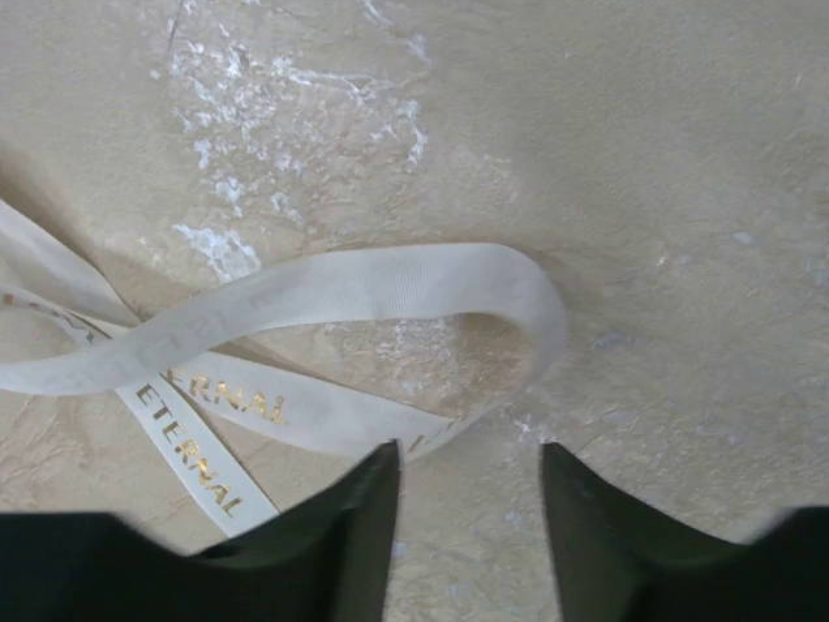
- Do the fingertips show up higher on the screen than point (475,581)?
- yes
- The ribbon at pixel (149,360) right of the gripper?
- no
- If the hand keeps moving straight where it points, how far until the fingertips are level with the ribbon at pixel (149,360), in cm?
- roughly 6.1 cm
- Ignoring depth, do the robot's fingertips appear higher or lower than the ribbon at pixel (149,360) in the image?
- lower
